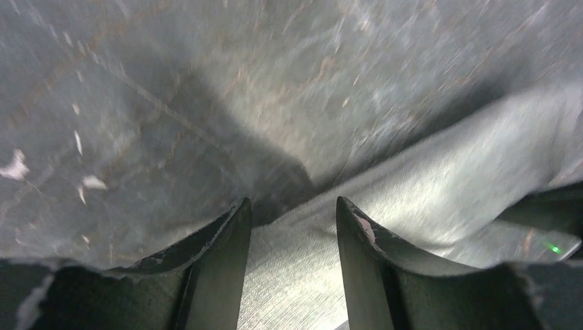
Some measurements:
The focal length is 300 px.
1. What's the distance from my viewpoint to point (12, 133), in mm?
In this image, the depth of point (12, 133) is roughly 106 mm.
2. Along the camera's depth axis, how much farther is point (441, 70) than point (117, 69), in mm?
The additional distance from the camera to point (441, 70), beyond point (117, 69), is 63 mm.
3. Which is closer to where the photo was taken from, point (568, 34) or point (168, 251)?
Looking at point (568, 34) and point (168, 251), the camera sits closer to point (168, 251).
